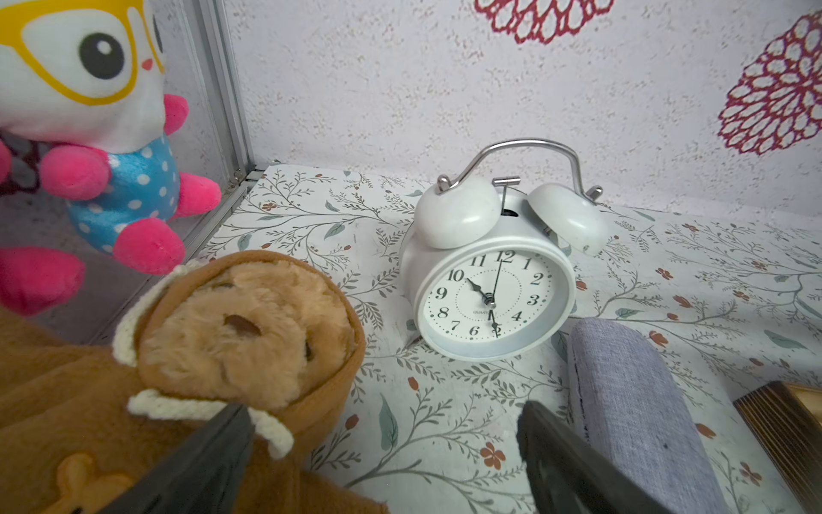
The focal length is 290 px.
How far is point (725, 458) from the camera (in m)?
0.19
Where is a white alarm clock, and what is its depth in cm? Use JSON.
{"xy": [486, 268], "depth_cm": 17.5}
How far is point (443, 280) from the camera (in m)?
0.18
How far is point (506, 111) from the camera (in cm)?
37.7
